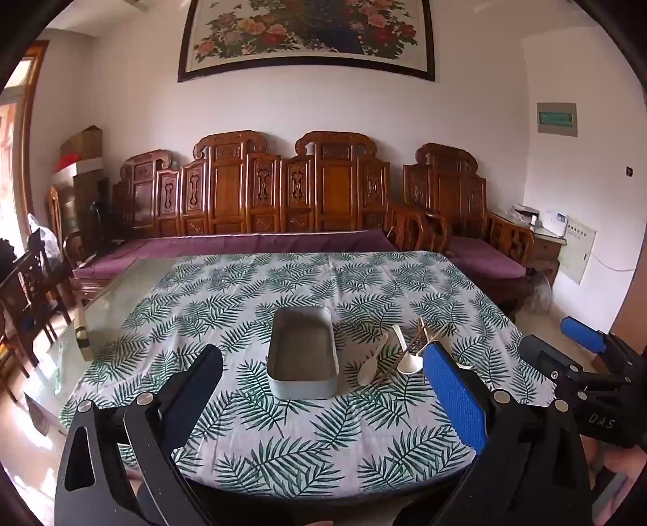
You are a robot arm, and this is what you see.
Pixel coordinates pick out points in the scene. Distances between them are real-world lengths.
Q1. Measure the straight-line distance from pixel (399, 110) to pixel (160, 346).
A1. Approximately 180.7 centimetres.

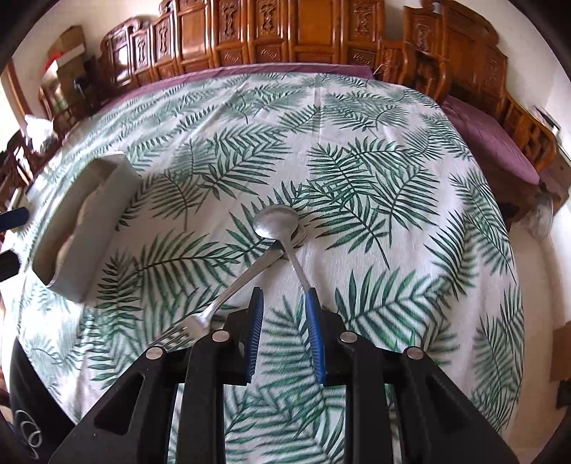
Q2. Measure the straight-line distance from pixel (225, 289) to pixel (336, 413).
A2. Approximately 14.0 centimetres.

